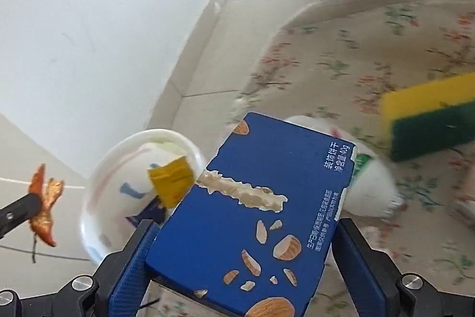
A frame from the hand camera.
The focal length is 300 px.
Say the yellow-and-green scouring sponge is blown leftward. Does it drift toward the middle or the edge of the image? The middle.
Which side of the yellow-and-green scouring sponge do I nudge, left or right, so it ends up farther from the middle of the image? Left.
